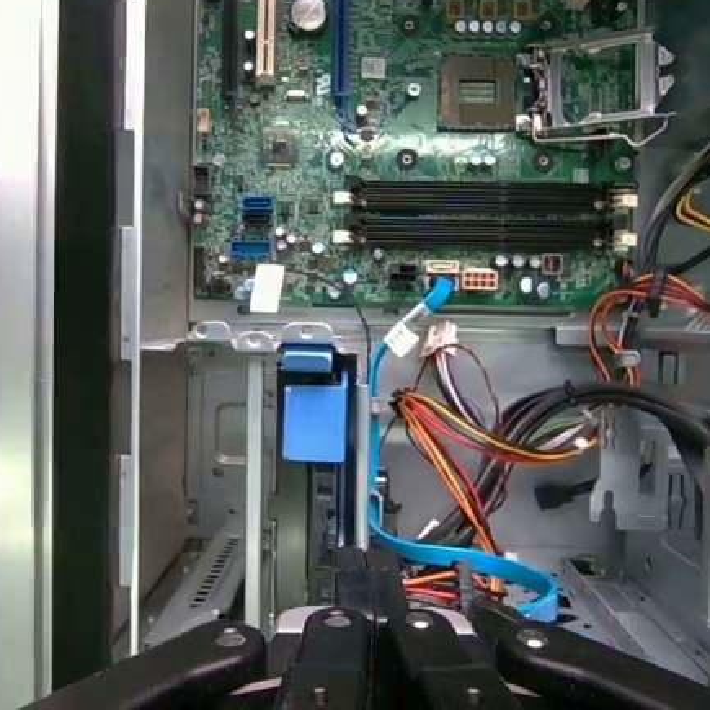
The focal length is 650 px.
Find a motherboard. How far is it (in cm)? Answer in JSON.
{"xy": [417, 93], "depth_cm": 35.5}
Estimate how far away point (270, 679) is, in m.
0.103
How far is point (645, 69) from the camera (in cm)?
32.8
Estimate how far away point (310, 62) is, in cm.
36.0
